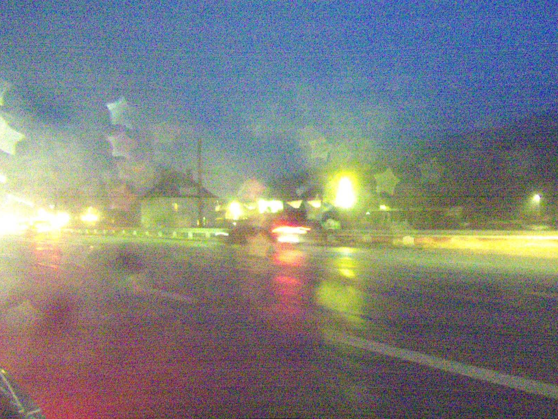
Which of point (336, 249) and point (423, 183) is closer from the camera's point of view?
point (336, 249)

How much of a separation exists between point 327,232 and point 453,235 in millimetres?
6020

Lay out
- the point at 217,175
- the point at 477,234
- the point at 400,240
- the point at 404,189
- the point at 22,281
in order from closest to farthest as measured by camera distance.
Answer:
the point at 22,281 < the point at 477,234 < the point at 400,240 < the point at 217,175 < the point at 404,189

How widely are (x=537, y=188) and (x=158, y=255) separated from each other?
8565cm

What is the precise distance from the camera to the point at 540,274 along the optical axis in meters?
7.82

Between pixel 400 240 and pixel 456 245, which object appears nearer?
pixel 456 245

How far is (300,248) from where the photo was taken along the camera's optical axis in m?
16.0

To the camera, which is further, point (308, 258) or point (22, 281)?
point (308, 258)

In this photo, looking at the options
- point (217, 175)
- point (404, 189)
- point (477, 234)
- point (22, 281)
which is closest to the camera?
point (22, 281)

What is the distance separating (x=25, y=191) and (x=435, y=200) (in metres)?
56.7

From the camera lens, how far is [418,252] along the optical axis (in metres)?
13.1

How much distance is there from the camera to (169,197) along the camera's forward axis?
74381mm

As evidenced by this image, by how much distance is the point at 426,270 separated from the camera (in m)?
9.07

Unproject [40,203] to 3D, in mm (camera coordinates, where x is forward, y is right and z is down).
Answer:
(45879, -31259, -752)

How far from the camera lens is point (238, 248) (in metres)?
16.5

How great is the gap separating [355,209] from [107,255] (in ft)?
148

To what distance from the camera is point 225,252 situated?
584 inches

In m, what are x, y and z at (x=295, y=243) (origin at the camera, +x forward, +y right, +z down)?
(14.59, 0.71, 1.40)

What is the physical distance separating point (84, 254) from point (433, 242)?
15011mm

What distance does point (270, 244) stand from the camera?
1548cm

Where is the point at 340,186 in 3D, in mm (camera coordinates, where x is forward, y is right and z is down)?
(62927, 11167, -4052)

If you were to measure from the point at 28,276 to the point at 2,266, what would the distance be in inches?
119

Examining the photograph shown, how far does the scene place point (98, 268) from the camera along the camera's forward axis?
34.3 feet
